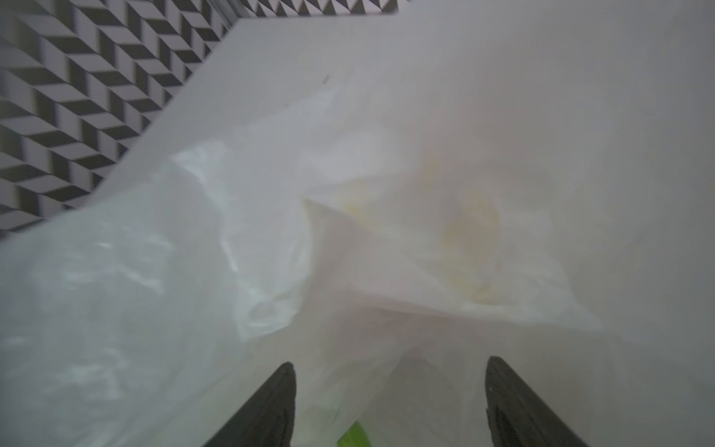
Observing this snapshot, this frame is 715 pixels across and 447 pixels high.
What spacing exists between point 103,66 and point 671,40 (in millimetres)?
619

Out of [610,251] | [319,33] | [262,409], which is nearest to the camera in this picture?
[262,409]

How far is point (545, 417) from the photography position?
63 mm

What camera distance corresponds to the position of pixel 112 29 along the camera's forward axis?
1.140 feet

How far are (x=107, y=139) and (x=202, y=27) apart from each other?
0.228 meters

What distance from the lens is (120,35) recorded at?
1.164ft

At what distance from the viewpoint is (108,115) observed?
0.369 metres

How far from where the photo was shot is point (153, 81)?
40.0 cm

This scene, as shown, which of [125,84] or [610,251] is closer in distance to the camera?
[610,251]

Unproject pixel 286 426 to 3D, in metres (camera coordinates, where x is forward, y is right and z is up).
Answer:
(0.085, -0.030, -0.063)

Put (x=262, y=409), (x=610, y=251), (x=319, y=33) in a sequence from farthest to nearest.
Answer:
(x=319, y=33)
(x=610, y=251)
(x=262, y=409)

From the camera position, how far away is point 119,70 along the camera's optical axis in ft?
1.198

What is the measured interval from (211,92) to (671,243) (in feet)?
1.572

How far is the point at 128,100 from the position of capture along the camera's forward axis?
1.252 ft

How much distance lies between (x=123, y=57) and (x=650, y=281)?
2.016ft

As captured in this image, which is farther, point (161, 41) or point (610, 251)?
point (161, 41)

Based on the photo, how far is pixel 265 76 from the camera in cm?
32.6

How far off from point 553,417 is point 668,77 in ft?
0.731

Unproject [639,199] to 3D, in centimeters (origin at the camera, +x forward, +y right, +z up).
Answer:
(13.8, 14.7, 1.6)

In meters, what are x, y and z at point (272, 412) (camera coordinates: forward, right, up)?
(0.073, -0.030, -0.050)

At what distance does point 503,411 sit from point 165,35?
1.955 ft

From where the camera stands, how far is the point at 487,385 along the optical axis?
87 millimetres
